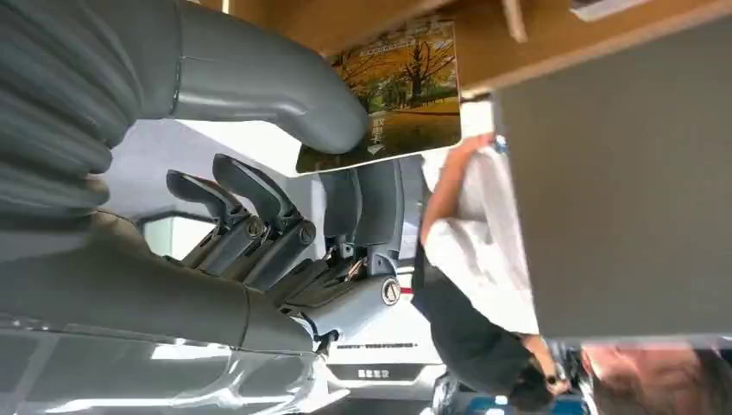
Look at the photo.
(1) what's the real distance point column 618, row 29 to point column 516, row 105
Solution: Around 15.9 centimetres.
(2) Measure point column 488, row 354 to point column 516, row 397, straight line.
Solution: Around 25.0 centimetres.
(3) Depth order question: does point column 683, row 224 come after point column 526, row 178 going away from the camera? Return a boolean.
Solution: False
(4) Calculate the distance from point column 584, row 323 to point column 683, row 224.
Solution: Around 7.9 centimetres.
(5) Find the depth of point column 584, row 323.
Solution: Around 20.1 centimetres.
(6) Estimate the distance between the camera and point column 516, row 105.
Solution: Around 27.9 centimetres.
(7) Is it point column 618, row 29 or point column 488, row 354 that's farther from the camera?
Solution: Point column 488, row 354.
